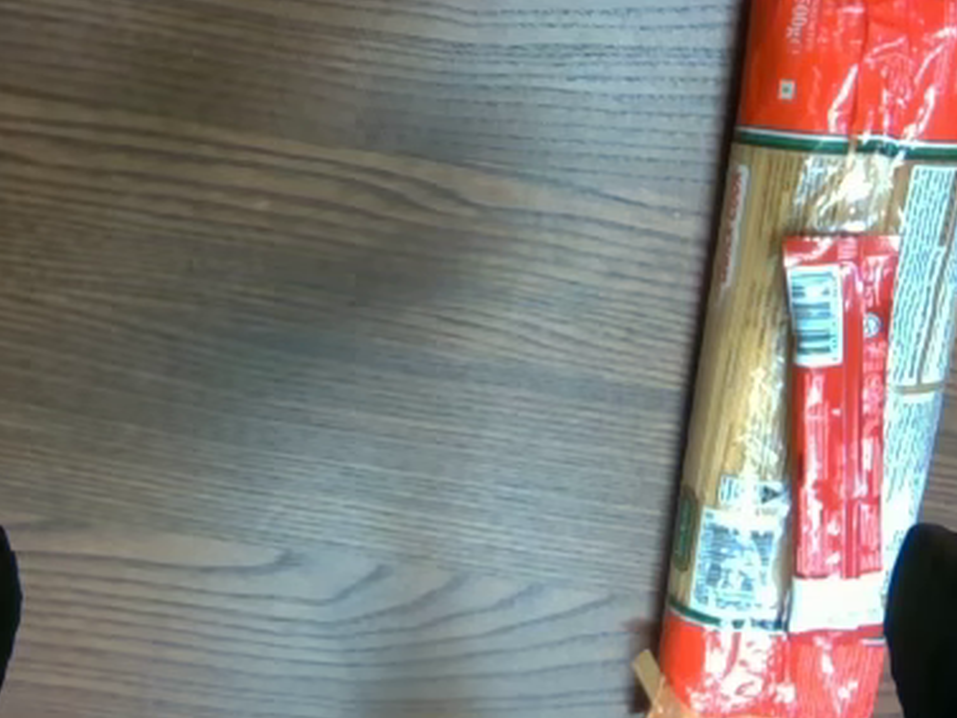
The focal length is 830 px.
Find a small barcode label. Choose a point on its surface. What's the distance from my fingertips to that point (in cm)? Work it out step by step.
Where the fingertips would meet: pixel (433, 570), depth ~ 9.5 cm
Small barcode label: pixel (811, 280), depth ~ 25.7 cm
Ahead = object depth - fingertip depth = 25.7 - 9.5 = 16.2 cm
Right of the fingertips ~ 11.6 cm
Down from the fingertips ~ -3.3 cm
Total distance = sqrt(ahead**2 + right**2 + down**2) = sqrt(16.2**2 + 11.6**2 + (-3.3)**2) = 20.2 cm
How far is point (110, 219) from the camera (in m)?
0.292
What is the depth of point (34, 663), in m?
0.344
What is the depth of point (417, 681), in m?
0.347
